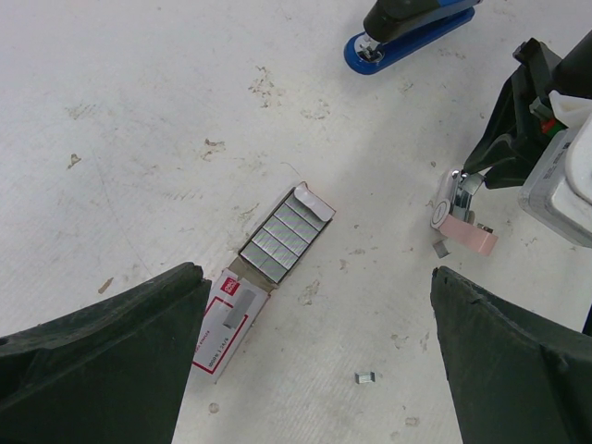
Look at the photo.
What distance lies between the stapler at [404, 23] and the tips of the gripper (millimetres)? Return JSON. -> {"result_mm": 246}
